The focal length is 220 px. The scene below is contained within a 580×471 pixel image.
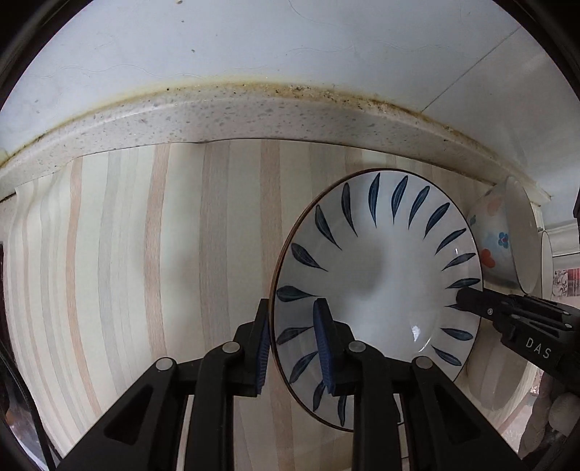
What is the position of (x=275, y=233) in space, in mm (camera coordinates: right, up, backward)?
(-10, 8, -141)

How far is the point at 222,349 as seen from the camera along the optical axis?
0.074 m

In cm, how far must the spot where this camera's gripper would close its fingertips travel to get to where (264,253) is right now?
3.5

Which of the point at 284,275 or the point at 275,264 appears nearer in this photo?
the point at 284,275

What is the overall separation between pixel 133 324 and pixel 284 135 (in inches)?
6.88

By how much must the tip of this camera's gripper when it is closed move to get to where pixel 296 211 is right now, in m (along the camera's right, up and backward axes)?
(0.004, 0.057, -0.016)

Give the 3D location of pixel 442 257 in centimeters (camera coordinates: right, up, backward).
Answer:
(12.9, -1.0, -15.8)

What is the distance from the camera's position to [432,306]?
0.520 ft

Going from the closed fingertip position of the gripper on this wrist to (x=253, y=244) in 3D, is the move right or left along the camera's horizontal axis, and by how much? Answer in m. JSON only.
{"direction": "left", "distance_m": 0.023}

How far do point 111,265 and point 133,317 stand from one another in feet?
0.129

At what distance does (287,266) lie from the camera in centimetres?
11.9

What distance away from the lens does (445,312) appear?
0.511 ft

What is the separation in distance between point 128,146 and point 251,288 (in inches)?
5.86

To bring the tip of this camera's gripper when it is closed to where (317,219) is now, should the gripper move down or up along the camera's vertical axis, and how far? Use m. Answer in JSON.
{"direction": "up", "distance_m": 0.050}

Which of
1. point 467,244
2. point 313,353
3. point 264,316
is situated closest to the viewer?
point 264,316

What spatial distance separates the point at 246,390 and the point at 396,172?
161 mm

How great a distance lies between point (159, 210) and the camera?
0.128 m

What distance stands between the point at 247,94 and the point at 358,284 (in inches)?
5.97

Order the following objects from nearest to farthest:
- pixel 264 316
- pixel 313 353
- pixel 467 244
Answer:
pixel 264 316, pixel 313 353, pixel 467 244

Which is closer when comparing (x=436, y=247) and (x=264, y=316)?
(x=264, y=316)

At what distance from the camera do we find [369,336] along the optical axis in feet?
0.481

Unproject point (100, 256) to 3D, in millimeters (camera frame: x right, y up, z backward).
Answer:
(-136, -8, -115)

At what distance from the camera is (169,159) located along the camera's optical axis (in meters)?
0.133

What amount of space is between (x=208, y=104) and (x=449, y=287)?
0.783ft

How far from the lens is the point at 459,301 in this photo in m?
0.151

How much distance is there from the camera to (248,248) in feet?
0.449
